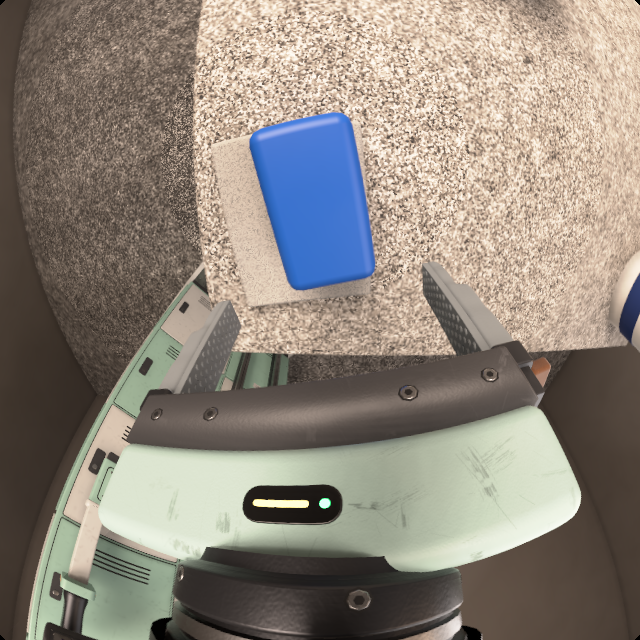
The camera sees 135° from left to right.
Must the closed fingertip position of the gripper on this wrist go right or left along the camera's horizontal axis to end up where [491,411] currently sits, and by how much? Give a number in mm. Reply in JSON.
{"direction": "right", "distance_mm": 33}

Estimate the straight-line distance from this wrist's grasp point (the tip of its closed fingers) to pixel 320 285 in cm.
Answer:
14.1

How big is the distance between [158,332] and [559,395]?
2.808m

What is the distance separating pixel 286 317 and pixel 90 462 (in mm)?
520

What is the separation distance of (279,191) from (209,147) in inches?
6.88

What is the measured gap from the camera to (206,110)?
265 mm

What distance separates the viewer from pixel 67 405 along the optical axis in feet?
4.377

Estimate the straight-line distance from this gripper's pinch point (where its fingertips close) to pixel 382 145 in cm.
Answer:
27.9

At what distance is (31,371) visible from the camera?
3.329 ft

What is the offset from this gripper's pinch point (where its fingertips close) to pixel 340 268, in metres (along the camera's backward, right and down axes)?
(-0.125, 0.018, -0.040)

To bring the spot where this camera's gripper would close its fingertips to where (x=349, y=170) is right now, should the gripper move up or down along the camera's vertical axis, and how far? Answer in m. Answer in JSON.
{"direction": "up", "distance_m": 0.123}

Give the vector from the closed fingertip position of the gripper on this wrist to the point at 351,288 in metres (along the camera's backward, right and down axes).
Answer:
(-0.262, 0.045, -0.035)

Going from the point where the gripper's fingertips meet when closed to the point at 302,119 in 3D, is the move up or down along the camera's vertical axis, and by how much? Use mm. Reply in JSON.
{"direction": "up", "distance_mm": 167}

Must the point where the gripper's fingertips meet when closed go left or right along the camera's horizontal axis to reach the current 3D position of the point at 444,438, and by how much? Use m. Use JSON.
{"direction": "right", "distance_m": 0.021}

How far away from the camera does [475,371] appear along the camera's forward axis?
0.057m

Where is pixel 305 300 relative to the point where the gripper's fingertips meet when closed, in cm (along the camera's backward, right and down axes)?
(-27.5, -2.6, -1.7)

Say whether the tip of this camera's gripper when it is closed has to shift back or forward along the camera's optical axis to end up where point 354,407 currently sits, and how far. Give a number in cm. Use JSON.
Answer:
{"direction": "back", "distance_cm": 9.4}

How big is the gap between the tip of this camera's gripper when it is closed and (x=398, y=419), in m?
0.106

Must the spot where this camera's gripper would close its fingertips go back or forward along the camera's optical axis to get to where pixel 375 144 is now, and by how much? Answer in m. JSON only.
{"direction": "forward", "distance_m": 0.151}

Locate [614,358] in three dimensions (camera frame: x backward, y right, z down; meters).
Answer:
(-1.099, 2.124, 0.278)
